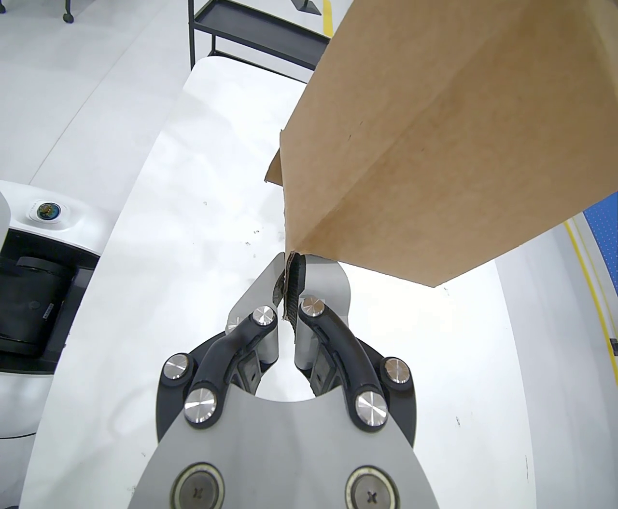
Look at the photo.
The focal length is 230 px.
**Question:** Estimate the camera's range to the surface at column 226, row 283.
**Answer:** 27.4 centimetres.

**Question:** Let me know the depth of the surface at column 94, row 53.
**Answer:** 109.0 centimetres.

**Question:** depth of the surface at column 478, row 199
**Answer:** 7.2 centimetres.

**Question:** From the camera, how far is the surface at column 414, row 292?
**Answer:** 33.6 centimetres.

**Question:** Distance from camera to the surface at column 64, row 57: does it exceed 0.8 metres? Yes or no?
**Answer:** Yes.

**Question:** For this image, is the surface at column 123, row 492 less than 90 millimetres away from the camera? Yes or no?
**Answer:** No.

